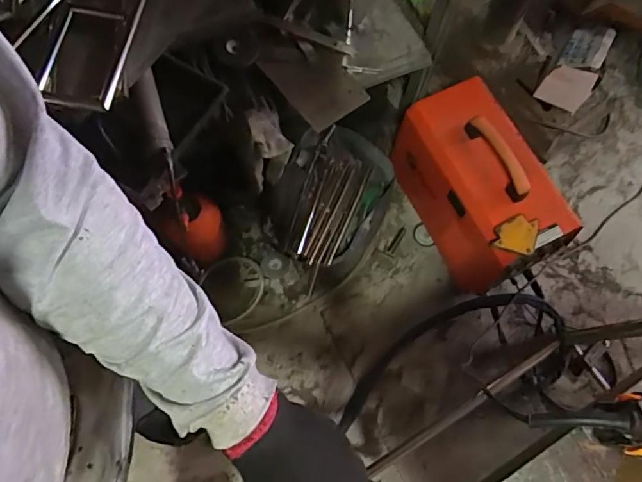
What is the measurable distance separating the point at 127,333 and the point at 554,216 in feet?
3.159

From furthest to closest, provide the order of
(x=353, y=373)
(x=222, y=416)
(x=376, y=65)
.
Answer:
1. (x=353, y=373)
2. (x=376, y=65)
3. (x=222, y=416)

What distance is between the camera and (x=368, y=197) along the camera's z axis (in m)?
1.300

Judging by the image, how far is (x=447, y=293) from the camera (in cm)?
136.3

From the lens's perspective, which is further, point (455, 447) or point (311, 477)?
point (455, 447)

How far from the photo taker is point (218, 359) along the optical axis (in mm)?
348

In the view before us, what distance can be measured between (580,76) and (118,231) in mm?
1365

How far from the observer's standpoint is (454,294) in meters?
1.349

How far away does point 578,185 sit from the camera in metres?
1.523

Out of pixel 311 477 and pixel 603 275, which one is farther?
pixel 603 275

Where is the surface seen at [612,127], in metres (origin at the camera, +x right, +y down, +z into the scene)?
(0.945, -0.369, 1.596)

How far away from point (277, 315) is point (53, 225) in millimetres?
1089

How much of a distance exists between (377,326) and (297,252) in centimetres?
35.2

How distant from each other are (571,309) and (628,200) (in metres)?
0.404

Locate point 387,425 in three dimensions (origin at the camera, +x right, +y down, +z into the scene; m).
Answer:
(0.173, 0.480, 1.281)

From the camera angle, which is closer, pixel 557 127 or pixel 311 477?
pixel 311 477

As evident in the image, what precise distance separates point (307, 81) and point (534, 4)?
66.6 centimetres

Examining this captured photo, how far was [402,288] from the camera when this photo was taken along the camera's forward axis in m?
1.398

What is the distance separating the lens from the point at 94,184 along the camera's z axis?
0.315 m

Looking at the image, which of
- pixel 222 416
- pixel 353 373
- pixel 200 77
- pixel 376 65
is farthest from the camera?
pixel 353 373

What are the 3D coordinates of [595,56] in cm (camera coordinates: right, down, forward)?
(71.4, -47.9, 128.0)

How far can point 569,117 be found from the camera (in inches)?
56.90

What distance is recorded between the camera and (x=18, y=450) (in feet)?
0.905
